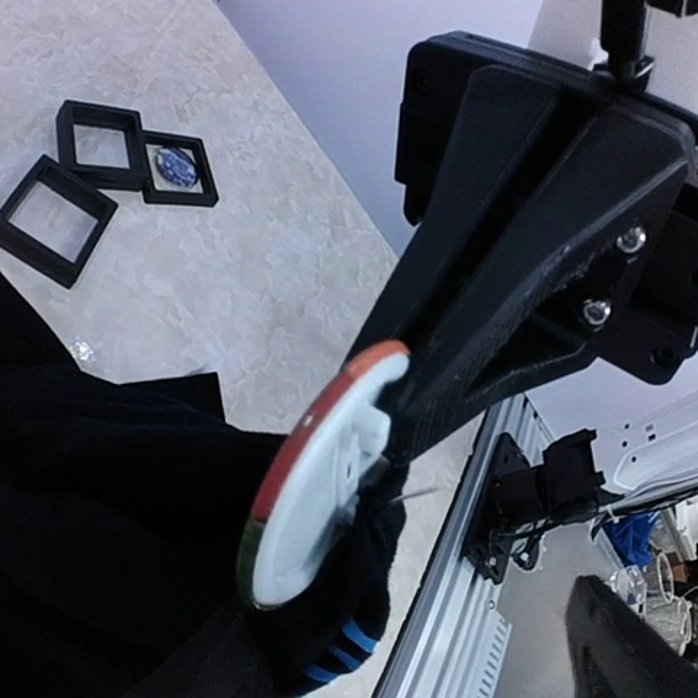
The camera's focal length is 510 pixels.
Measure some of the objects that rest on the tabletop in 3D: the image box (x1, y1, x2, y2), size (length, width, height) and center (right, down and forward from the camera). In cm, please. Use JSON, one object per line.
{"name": "black square frame", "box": [57, 100, 150, 190], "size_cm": [7.6, 7.4, 2.0], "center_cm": [-19.4, -15.1, 34.1]}

